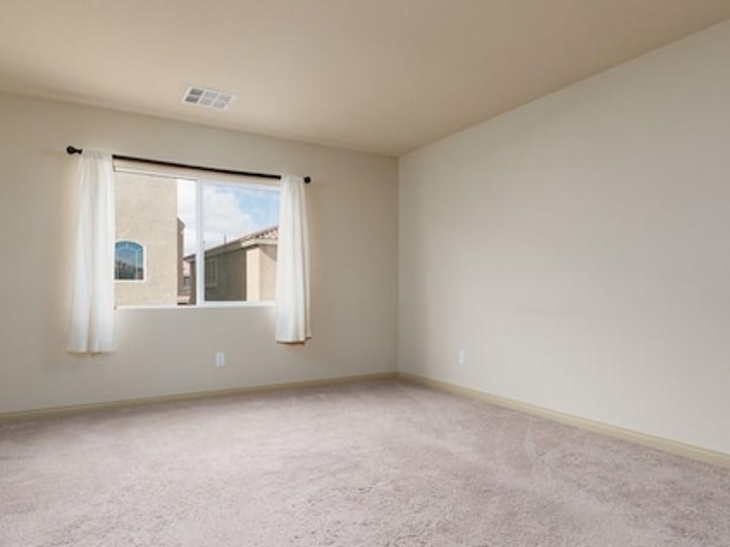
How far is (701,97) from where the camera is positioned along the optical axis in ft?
9.32

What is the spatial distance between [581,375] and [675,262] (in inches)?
38.9

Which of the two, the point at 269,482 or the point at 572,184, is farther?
the point at 572,184

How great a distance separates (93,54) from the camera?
10.2 feet

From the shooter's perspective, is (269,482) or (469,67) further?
(469,67)

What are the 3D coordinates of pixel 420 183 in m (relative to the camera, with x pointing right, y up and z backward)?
(0.57, 0.90, -5.13)

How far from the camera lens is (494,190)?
13.9 feet

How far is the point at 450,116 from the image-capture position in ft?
13.9

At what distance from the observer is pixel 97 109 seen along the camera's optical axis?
4030 millimetres

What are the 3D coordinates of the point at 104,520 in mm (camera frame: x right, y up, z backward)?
(-1098, -1044, -2103)

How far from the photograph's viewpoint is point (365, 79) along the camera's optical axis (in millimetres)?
3501

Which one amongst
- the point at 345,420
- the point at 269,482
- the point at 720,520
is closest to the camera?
the point at 720,520

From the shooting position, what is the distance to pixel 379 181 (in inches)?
211

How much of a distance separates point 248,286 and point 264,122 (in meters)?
1.50

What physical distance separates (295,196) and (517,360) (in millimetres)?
2438

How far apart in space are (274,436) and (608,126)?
118 inches

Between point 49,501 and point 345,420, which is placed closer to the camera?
point 49,501

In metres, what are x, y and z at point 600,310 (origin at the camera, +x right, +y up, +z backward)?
(1.58, -0.25, -3.36)

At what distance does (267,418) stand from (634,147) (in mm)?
3099

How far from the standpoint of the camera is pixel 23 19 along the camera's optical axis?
8.95 ft

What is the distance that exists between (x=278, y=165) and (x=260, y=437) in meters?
2.58

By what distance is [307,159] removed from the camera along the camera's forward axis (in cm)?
494

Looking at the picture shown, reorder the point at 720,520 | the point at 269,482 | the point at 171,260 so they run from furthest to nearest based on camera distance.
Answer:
1. the point at 171,260
2. the point at 269,482
3. the point at 720,520
